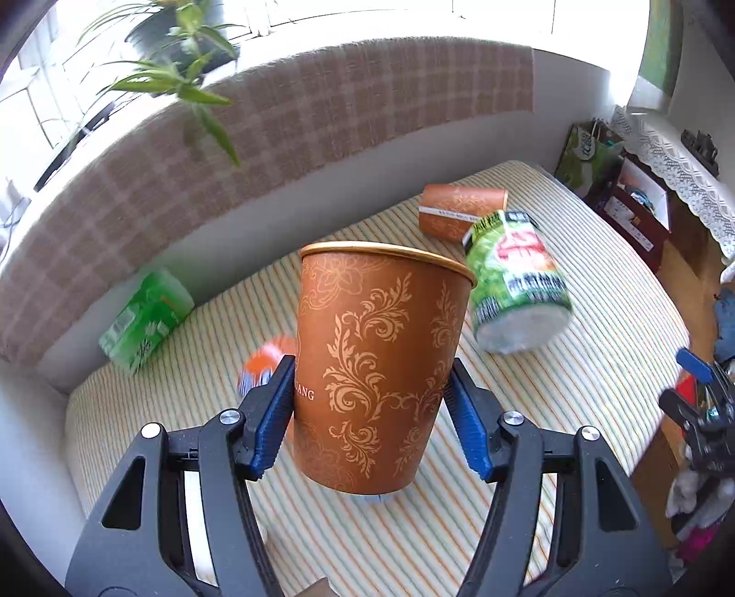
> Measure the straight-line distance from the brown cup at (x=377, y=368) to the point at (x=533, y=273). (Unit: centimetres)
15.5 centimeters
> Please report how much more distance separates the camera from the point at (x=483, y=94) than from the point at (x=314, y=379). (Unit: centimetres)
21.8 centimeters
> Which lies at the greater depth: the point at (x=593, y=301) or the point at (x=259, y=434)?
The point at (x=593, y=301)
> Depth to the brown cup at (x=377, y=368), please. (Unit: centimetres)
8.1 centimeters
> which one closer to camera, the point at (x=424, y=72) or the point at (x=533, y=273)?
The point at (x=533, y=273)
> Depth estimate for the point at (x=335, y=277), please. (Unit: centimetres)
8.5 centimeters
